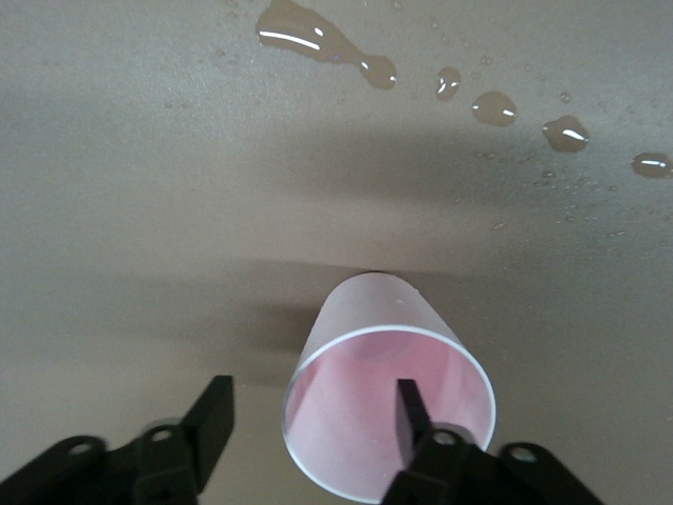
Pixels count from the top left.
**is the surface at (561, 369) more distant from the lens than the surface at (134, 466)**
yes

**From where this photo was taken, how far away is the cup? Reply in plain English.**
The depth of the cup is 20.8 centimetres.

